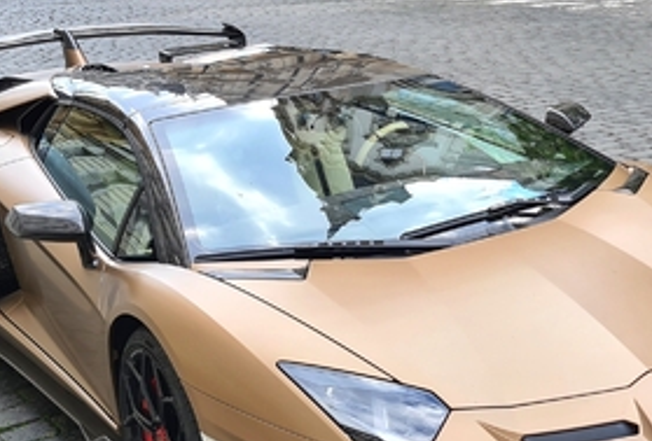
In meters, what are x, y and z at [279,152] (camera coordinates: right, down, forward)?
(-0.15, -0.22, 4.07)

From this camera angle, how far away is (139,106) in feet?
14.1

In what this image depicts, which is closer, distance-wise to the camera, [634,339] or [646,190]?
[634,339]

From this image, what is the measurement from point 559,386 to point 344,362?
52 cm

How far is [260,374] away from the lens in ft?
10.4

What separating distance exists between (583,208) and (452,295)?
781mm

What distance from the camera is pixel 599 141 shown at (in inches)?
352

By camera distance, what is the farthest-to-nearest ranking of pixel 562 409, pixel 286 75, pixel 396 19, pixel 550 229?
pixel 396 19 > pixel 286 75 > pixel 550 229 > pixel 562 409

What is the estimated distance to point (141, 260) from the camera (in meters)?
3.86

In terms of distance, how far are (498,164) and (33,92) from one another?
1.93 metres

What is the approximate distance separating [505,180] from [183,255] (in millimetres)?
1088

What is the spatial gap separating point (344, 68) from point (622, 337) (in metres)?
1.88

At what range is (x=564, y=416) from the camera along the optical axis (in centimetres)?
298

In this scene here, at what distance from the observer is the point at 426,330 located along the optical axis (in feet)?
10.5

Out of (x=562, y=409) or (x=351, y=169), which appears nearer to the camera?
(x=562, y=409)

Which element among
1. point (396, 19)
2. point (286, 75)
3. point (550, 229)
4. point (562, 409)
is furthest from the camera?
point (396, 19)

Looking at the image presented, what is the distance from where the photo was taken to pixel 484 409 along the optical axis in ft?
9.82

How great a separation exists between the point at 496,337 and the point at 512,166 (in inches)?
45.3

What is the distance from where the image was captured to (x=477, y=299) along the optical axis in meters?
3.33

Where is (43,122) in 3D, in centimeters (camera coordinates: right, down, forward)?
(-107, -38, 493)

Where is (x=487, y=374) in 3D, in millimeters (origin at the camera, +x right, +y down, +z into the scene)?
(390, 372, 3081)

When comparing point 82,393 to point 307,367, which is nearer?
point 307,367

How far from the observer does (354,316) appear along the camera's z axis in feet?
10.8
